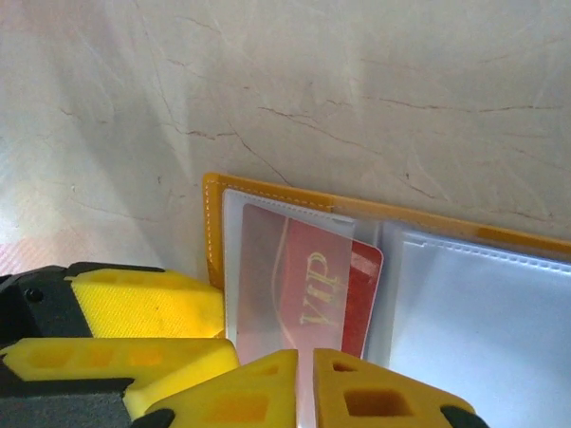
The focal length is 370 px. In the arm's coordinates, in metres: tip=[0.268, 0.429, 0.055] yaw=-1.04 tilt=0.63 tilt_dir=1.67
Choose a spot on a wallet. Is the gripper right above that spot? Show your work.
Wallet: pixel (489, 313)
Where the gripper would land: (362, 319)
Gap right in the image ~ 0.036 m
Gap up in the image ~ 0.012 m
Image right, in the arm's axes = (cos(yaw), sin(yaw)) = (cos(-1.04), sin(-1.04)) = (0.506, -0.862)
Image up, in the arm's axes = (-sin(yaw), cos(yaw)) = (0.862, 0.506)
Move = gap right * image right + gap up * image up = 0.036 * (0.506, -0.862) + 0.012 * (0.862, 0.506) = (0.029, -0.025) m
New position = tip + move = (0.268, 0.429) + (0.029, -0.025) = (0.297, 0.404) m
Length of the move = sqrt(0.029**2 + (-0.025)**2) = 0.038 m
Lined up (within 0.02 m)? 0.038 >= 0.02, so no
